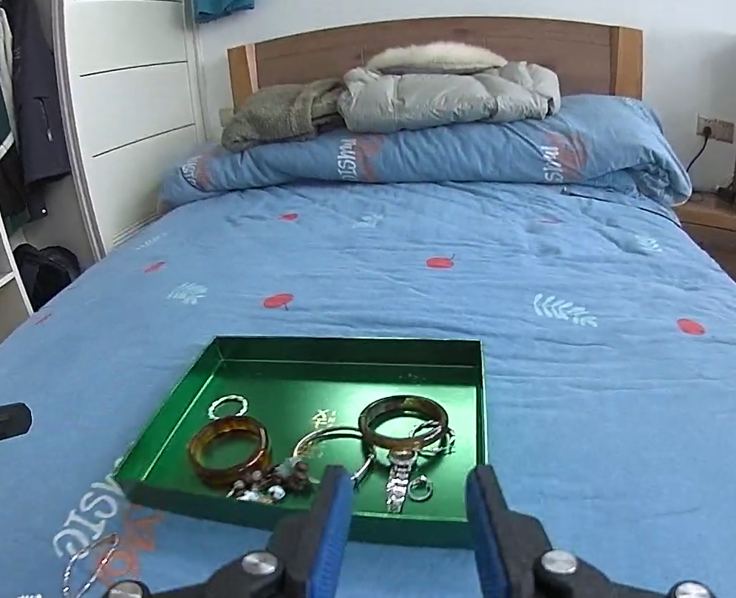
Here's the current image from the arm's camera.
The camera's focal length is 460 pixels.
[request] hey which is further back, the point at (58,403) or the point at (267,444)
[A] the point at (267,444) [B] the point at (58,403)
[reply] B
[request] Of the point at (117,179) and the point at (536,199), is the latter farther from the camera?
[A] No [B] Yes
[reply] A
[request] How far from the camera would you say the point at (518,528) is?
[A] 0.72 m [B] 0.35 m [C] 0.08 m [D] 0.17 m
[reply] C
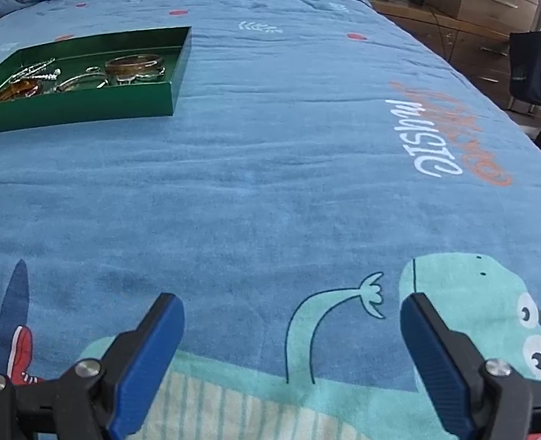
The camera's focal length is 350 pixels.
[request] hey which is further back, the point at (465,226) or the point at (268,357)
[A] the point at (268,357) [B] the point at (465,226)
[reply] B
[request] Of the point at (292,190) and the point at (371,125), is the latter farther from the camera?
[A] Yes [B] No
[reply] A
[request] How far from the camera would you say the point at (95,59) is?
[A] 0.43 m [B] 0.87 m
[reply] A
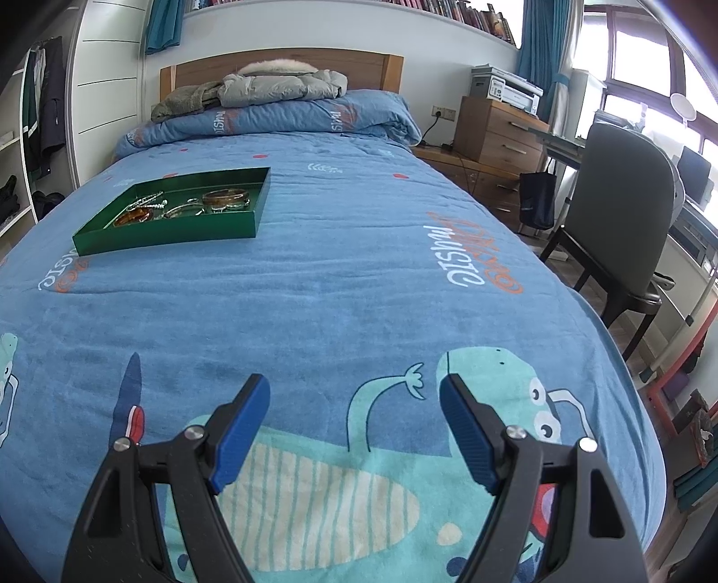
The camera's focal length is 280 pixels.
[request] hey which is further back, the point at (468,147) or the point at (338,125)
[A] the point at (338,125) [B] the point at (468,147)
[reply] B
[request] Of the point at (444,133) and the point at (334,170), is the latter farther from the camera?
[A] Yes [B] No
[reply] B
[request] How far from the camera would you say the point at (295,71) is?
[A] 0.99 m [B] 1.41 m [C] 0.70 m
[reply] A
